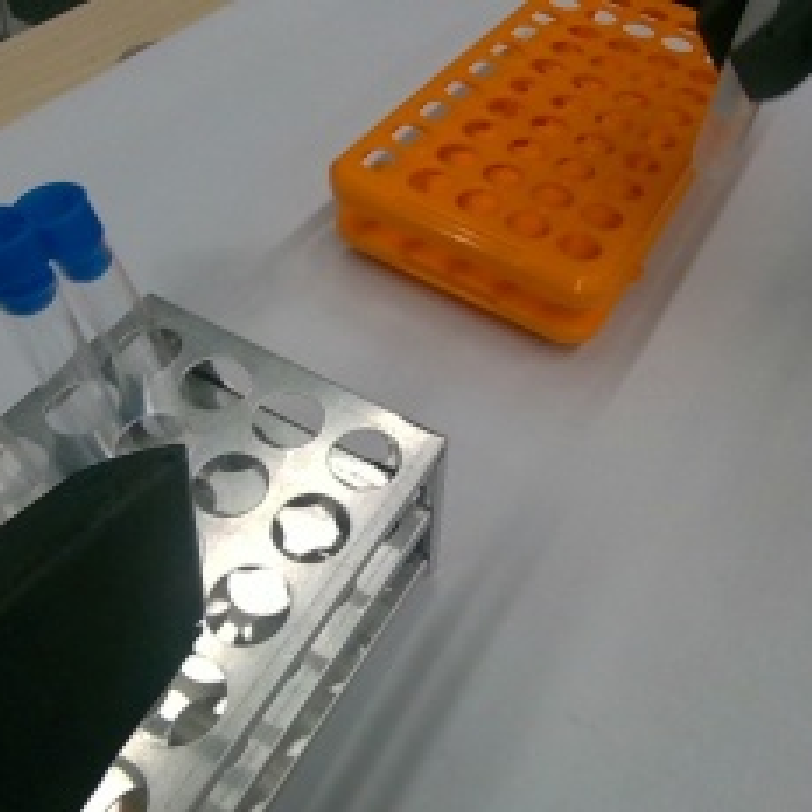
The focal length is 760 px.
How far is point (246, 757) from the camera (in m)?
0.171
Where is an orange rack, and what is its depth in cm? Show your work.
Position in the image: (512, 183)
Opposite edges: (429, 84), (675, 202)
Apparent size = √((675 - 429)² + (202 - 84)²) = 273 px
Actual size ≈ 12.4 cm
Depth = focal length × actual size / apparent size = 760 × 12.4 / 273 = 34.5 cm
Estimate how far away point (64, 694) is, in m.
0.065
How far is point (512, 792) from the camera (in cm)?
22.1
